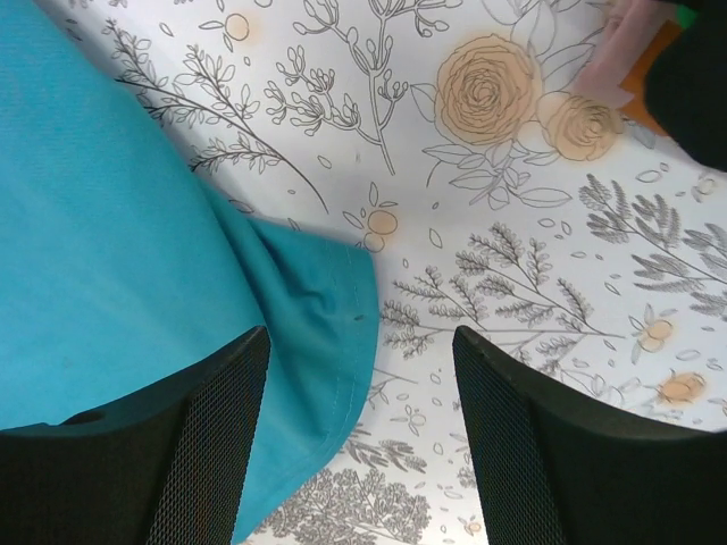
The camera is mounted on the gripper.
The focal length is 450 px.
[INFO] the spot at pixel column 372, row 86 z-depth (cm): 17.1
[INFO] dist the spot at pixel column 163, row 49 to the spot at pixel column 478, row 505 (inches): 11.3
